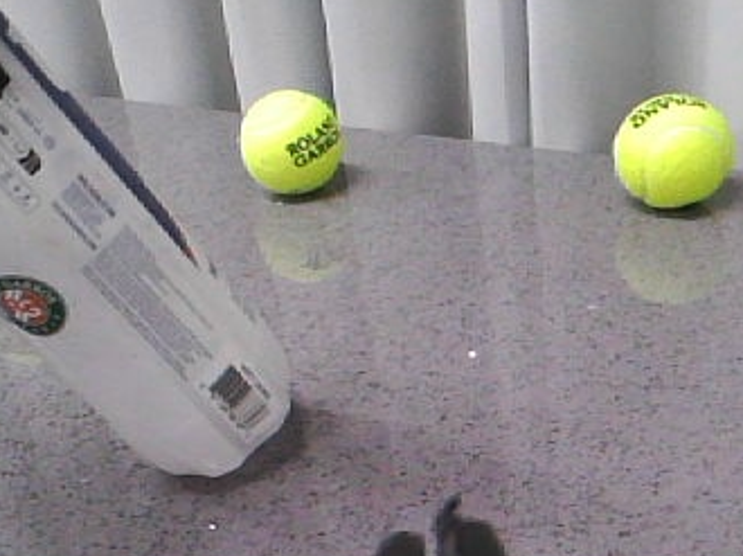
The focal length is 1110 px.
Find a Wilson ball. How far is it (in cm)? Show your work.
Location: (293, 142)
Edge pixels: (239, 142), (343, 142)
Apparent size = 343 - 239 = 104 px
True size ≈ 6.7 cm
Depth = focal length × true size / apparent size = 1110 × 6.7 / 104 = 71.5 cm
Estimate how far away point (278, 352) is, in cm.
47.5
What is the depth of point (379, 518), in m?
0.44
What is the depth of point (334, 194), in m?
0.74
